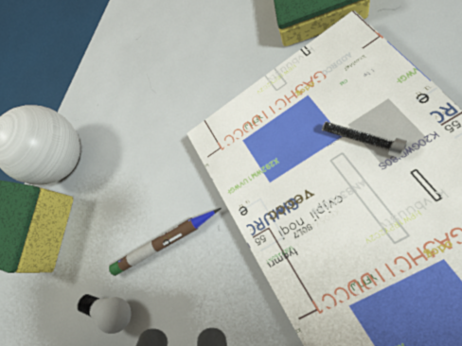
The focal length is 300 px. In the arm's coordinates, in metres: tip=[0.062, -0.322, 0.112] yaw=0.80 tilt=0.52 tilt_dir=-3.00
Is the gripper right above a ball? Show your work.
Ball: pixel (34, 145)
Going straight down, the gripper lands at: (225, 321)
Offset right in the image ≈ -0.130 m
Offset up in the image ≈ 0.126 m
Image right, in the arm's axes = (cos(yaw), sin(yaw)) = (cos(0.80), sin(0.80)) = (0.697, 0.717)
Image up, in the arm's axes = (-sin(yaw), cos(yaw)) = (-0.717, 0.697)
Move = offset right × image right + offset up × image up = -0.130 × (0.697, 0.717) + 0.126 × (-0.717, 0.697) = (-0.181, -0.005) m
New position = tip + move = (0.062, -0.322) + (-0.181, -0.005) = (-0.119, -0.327) m
Distance to move = √((-0.181)² + (-0.005)²) = 0.181 m
Lined up (within 0.02 m)? 0.181 ≥ 0.02, so no
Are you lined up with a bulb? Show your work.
Bulb: pixel (106, 312)
Going straight down, the gripper lands at: (225, 321)
Offset right in the image ≈ -0.078 m
Offset up in the image ≈ 0.005 m
Image right, in the arm's axes = (cos(yaw), sin(yaw)) = (cos(0.80), sin(0.80)) = (0.697, 0.717)
Image up, in the arm's axes = (-sin(yaw), cos(yaw)) = (-0.717, 0.697)
Move = offset right × image right + offset up × image up = -0.078 × (0.697, 0.717) + 0.005 × (-0.717, 0.697) = (-0.058, -0.052) m
New position = tip + move = (0.062, -0.322) + (-0.058, -0.052) = (0.004, -0.374) m
Distance to move = √((-0.058)² + (-0.052)²) = 0.078 m
Lined up (within 0.02 m)? 0.078 ≥ 0.02, so no
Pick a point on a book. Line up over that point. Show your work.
Book: pixel (355, 215)
Going straight down, the gripper lands at: (225, 321)
Offset right in the image ≈ 0.081 m
Offset up in the image ≈ 0.058 m
Image right, in the arm's axes = (cos(yaw), sin(yaw)) = (cos(0.80), sin(0.80)) = (0.697, 0.717)
Image up, in the arm's axes = (-sin(yaw), cos(yaw)) = (-0.717, 0.697)
Move = offset right × image right + offset up × image up = 0.081 × (0.697, 0.717) + 0.058 × (-0.717, 0.697) = (0.015, 0.099) m
New position = tip + move = (0.062, -0.322) + (0.015, 0.099) = (0.077, -0.223) m
Distance to move = √(0.015² + 0.099²) = 0.100 m
Lined up already (within 0.02 m)? 0.100 ≥ 0.02, so no
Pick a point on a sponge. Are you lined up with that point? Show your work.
Sponge: pixel (7, 224)
Going straight down, the gripper lands at: (225, 321)
Offset right in the image ≈ -0.169 m
Offset up in the image ≈ 0.070 m
Image right, in the arm's axes = (cos(yaw), sin(yaw)) = (cos(0.80), sin(0.80)) = (0.697, 0.717)
Image up, in the arm's axes = (-sin(yaw), cos(yaw)) = (-0.717, 0.697)
Move = offset right × image right + offset up × image up = -0.169 × (0.697, 0.717) + 0.070 × (-0.717, 0.697) = (-0.168, -0.072) m
New position = tip + move = (0.062, -0.322) + (-0.168, -0.072) = (-0.106, -0.394) m
Distance to move = √((-0.168)² + (-0.072)²) = 0.183 m
Lined up (within 0.02 m)? 0.183 ≥ 0.02, so no
